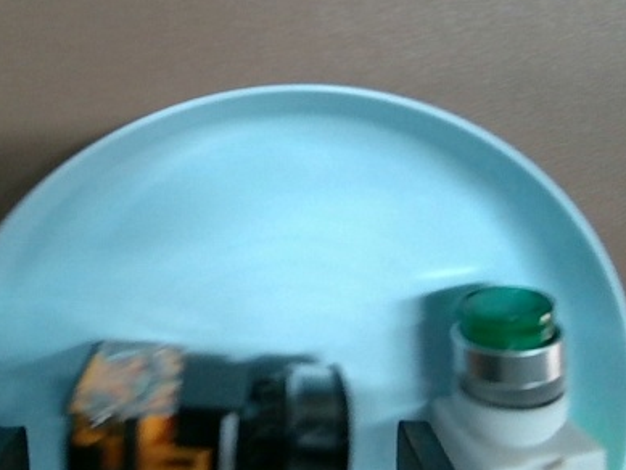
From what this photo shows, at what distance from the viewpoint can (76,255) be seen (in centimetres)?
15.7

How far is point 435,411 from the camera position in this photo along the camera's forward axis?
182 mm

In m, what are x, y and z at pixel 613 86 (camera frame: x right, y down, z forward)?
(0.081, -0.040, 0.173)

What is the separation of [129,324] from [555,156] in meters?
0.125

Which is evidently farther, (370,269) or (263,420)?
(370,269)

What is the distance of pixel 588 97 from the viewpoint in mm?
173

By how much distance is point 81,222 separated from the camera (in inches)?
6.06

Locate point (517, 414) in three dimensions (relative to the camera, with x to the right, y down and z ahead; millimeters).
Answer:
(49, 43, 158)

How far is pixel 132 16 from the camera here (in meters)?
0.148

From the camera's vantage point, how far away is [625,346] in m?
0.173

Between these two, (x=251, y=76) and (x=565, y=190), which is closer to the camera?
(x=251, y=76)

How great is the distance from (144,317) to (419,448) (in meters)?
0.077

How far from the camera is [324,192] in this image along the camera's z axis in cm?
16.4

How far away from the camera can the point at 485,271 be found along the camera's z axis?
176 mm

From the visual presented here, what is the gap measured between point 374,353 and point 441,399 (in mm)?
23

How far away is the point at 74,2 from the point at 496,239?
0.409 ft

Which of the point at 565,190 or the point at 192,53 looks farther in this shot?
the point at 565,190

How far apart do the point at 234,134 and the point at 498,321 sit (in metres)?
0.080

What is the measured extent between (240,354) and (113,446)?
0.144 ft

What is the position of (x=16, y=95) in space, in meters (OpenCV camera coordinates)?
(-0.074, -0.035, 0.148)

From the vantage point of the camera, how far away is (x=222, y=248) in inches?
6.47
